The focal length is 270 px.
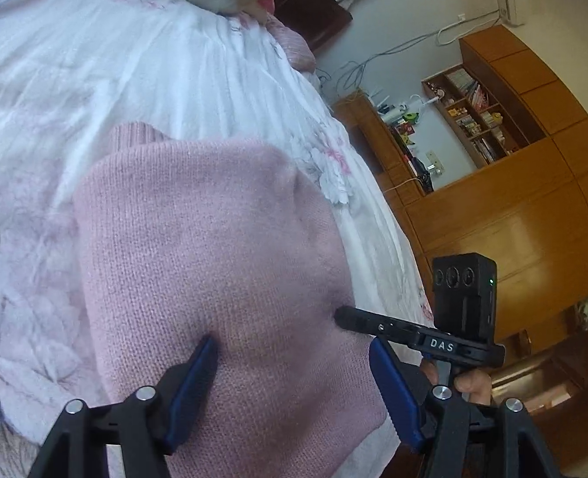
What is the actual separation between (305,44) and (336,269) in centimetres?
122.4

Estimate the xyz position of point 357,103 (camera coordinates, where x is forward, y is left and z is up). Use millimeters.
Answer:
(2244, -581, 1279)

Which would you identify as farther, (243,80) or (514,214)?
(514,214)

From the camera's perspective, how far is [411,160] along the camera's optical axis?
1.995 metres

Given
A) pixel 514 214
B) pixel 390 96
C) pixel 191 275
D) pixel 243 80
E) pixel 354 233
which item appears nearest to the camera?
pixel 191 275

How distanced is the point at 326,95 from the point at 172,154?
98.75 inches

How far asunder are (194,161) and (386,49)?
253.7cm

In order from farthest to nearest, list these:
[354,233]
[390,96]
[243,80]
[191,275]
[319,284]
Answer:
[390,96] → [354,233] → [243,80] → [319,284] → [191,275]

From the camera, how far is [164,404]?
66mm

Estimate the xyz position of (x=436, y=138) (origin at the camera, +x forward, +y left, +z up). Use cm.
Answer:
(239.0, -146.2, 108.3)

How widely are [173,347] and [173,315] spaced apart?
0.53 inches

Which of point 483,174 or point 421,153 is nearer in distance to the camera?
point 483,174

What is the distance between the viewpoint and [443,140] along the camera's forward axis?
7.647 ft

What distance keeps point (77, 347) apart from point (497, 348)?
1.041ft

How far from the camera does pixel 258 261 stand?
0.147 meters

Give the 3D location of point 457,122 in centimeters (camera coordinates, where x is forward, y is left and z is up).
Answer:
(208.8, -157.1, 117.5)

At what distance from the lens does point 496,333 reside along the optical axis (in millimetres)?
1359

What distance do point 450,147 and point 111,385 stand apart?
2.931 m

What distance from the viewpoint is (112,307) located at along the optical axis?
0.091m

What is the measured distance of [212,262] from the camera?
0.121 m

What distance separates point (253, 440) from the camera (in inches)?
4.00

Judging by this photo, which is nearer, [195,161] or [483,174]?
[195,161]

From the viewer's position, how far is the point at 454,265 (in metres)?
0.252
